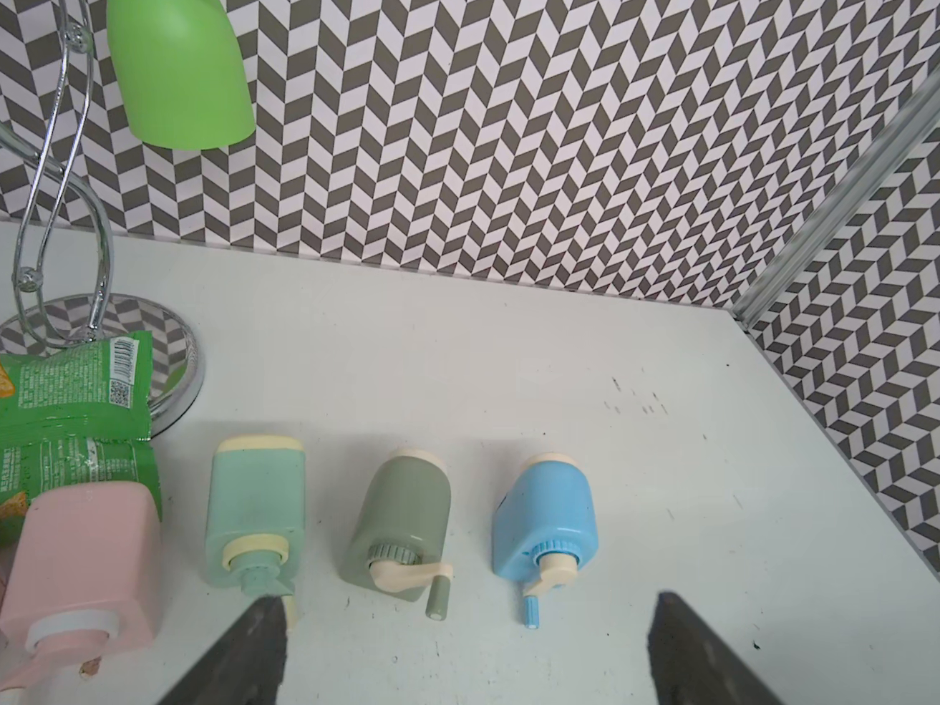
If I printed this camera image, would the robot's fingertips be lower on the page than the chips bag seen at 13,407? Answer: Yes.
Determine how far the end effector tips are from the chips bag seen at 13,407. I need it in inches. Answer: About 12.7 inches from the chips bag seen at 13,407.
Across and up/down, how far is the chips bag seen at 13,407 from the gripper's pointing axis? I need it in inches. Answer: Aligning the claw with the chips bag seen at 13,407 in the end effector's frame takes 10.2 inches left and 3.1 inches down.
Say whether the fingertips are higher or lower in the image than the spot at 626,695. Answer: In the image, the fingertips appear higher than the spot at 626,695.
